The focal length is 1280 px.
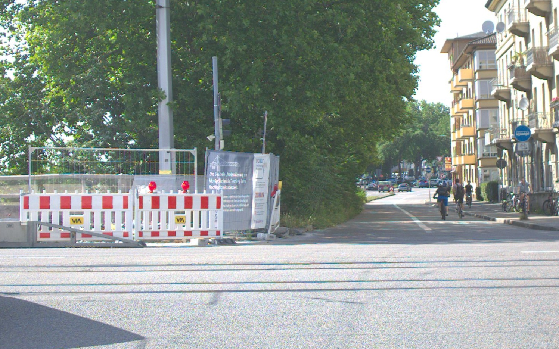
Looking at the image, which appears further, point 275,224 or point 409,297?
point 275,224

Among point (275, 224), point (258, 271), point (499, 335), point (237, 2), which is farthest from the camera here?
point (237, 2)

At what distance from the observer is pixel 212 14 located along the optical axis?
3484 cm

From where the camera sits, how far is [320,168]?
132ft

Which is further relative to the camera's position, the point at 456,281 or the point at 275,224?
the point at 275,224

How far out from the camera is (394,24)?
3716 centimetres

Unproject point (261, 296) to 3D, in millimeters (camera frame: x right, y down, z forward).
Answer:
(-181, 1234, 12980)

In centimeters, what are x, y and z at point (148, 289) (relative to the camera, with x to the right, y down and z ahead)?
(-141, 123, 1375)

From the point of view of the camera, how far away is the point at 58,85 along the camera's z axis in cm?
3679

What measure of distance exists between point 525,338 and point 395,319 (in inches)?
58.2

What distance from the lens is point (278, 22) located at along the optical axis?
33985 mm

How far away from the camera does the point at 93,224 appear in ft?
94.8

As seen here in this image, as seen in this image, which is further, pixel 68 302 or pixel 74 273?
pixel 74 273

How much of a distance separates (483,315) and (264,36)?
75.8 ft

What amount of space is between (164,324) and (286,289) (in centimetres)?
280

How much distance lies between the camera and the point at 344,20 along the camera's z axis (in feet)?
123

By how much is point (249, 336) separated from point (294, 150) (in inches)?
1034

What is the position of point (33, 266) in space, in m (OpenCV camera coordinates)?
(-3.38, 1.26, 17.59)

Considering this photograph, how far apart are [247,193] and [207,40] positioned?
24.7 ft

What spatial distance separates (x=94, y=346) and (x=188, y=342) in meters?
0.73

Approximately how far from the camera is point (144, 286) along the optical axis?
14205 mm

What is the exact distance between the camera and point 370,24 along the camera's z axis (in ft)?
125

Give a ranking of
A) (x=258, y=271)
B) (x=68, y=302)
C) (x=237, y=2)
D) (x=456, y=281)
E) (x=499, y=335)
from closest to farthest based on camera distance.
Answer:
(x=499, y=335) < (x=68, y=302) < (x=456, y=281) < (x=258, y=271) < (x=237, y=2)
